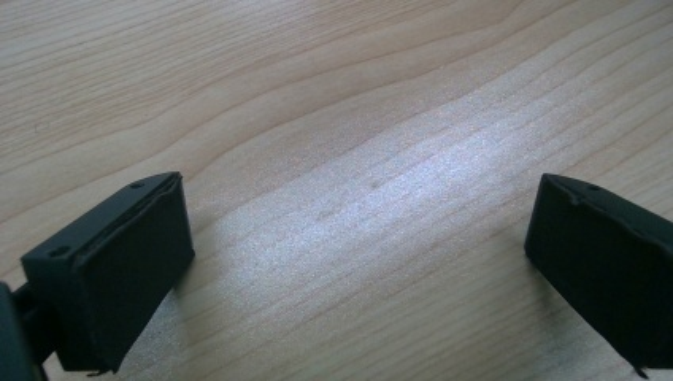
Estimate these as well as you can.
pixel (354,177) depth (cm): 10.7
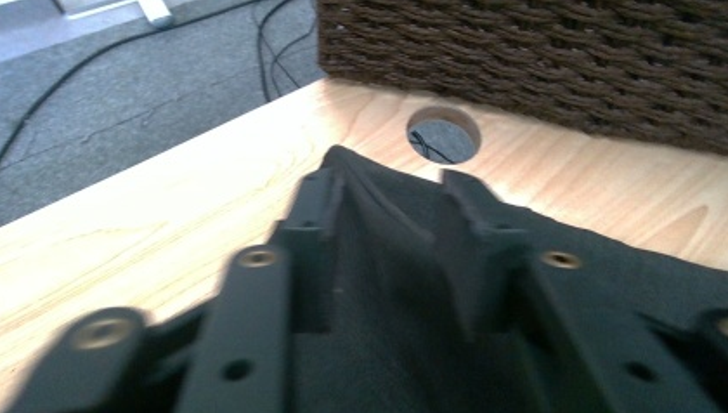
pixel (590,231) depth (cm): 21.8
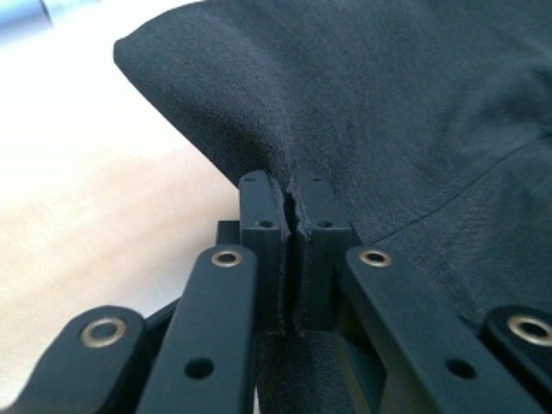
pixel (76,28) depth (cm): 34.0
